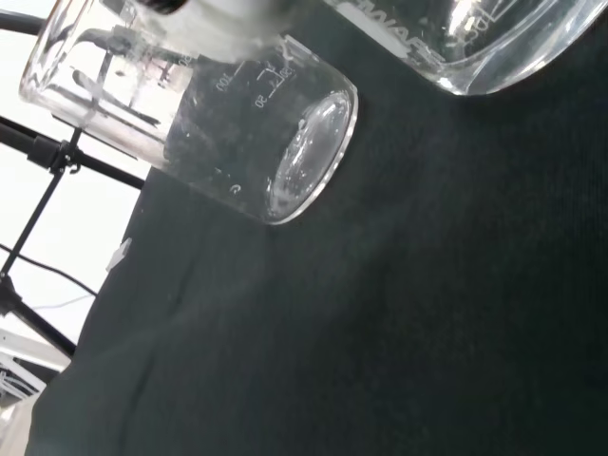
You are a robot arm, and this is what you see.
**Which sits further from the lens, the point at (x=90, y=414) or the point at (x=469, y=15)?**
Farther: the point at (x=90, y=414)

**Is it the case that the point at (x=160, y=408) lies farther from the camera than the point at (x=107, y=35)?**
yes

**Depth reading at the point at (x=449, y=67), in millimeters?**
Looks like 141 mm.

